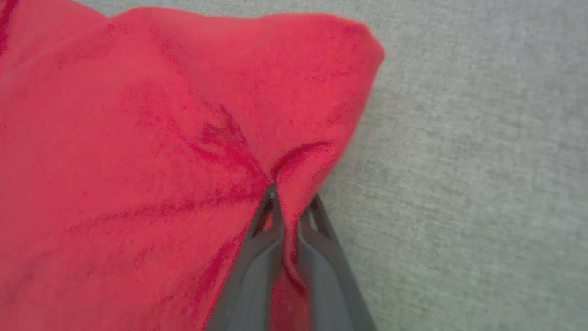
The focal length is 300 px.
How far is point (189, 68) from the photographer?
0.10 metres

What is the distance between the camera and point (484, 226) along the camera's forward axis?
94mm

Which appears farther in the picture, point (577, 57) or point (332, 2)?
point (332, 2)

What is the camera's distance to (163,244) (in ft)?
0.33

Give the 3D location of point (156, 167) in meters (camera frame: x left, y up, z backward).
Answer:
(0.049, -0.001, -0.106)

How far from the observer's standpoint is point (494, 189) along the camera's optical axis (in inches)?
3.84

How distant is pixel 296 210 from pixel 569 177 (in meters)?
0.09

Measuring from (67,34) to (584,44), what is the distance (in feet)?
0.70

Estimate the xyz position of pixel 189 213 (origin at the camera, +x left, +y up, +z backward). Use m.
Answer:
(0.036, -0.017, -0.104)

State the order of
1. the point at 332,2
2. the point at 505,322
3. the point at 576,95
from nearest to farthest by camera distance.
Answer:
the point at 505,322 < the point at 576,95 < the point at 332,2

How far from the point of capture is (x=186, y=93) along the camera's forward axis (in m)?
0.11

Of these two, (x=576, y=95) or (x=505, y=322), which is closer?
(x=505, y=322)

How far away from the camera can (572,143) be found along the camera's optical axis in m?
0.10

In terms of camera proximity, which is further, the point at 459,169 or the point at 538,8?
the point at 538,8

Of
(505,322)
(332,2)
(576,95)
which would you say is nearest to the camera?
(505,322)

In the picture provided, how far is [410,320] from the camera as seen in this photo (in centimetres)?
8.9

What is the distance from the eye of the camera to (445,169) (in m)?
0.10

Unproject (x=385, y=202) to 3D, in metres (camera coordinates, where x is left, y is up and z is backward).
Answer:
(-0.032, -0.013, -0.102)

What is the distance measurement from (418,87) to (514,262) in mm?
69

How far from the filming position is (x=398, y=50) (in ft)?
0.41

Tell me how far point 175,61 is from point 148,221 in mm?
59

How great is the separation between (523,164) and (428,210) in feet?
0.12

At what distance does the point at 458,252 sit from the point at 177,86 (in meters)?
0.11
